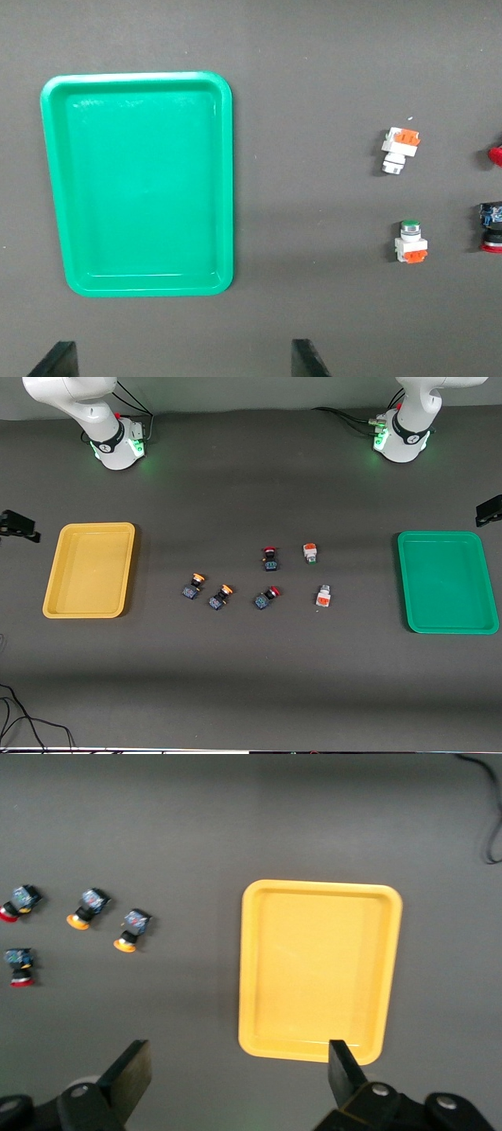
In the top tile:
Edge to edge, the green tray @ [138, 185] spans 26.4 centimetres.
Seen from the camera, the white buttons @ [401, 149] lies at a depth of 52.0 centimetres.
